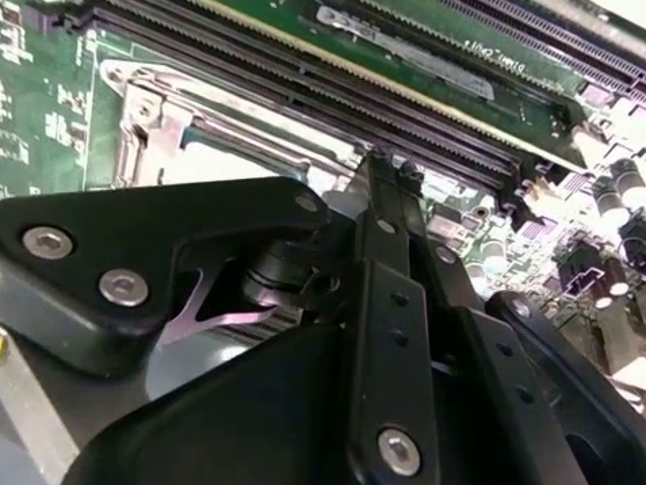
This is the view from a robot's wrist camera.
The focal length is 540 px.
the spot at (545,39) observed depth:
12.8 centimetres
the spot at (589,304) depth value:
20.0 centimetres
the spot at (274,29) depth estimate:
11.5 centimetres
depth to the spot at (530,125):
13.0 centimetres
